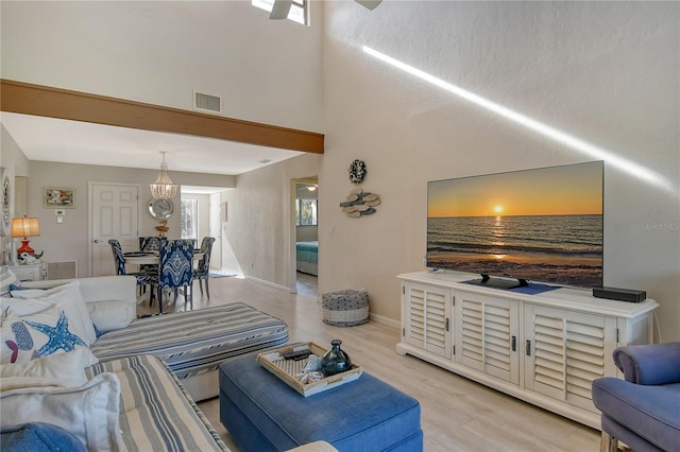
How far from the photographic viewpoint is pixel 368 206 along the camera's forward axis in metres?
4.47

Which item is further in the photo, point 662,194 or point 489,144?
point 489,144

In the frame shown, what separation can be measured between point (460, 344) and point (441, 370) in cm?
32

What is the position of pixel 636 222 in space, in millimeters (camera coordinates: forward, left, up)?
(2375, -2007, 25)

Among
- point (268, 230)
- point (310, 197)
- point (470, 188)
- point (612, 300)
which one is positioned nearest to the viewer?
point (612, 300)

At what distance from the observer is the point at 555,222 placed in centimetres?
247

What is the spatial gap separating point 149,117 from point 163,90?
0.35 m

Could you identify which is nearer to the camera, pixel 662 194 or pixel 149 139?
pixel 662 194

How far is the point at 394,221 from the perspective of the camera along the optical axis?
13.7 ft

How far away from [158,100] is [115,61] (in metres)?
0.51

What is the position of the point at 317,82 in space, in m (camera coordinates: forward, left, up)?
(5.16, 0.34, 2.11)

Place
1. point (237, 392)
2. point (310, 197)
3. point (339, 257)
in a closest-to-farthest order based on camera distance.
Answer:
point (237, 392) < point (339, 257) < point (310, 197)

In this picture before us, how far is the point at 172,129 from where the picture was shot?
3879 millimetres

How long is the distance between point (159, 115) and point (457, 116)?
124 inches

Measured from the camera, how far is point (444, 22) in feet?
11.9

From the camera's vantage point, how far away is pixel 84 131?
414 cm

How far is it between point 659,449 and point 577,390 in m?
0.75

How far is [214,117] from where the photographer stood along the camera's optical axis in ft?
13.7

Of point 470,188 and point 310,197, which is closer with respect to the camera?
point 470,188

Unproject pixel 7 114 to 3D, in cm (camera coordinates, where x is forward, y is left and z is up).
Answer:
(338, 319, 108)

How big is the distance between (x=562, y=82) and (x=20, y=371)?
11.6ft

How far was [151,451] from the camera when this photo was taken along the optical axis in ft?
3.89

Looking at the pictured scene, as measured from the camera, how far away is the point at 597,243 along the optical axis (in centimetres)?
226
